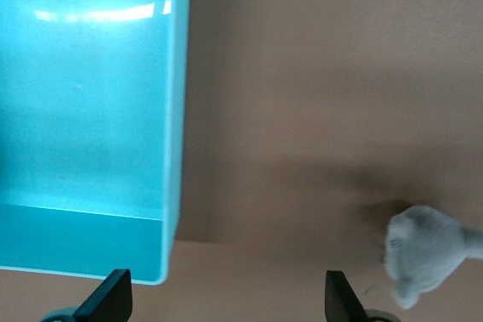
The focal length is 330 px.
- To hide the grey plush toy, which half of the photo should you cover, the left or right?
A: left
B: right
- B
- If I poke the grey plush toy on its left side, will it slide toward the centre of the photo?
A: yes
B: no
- B
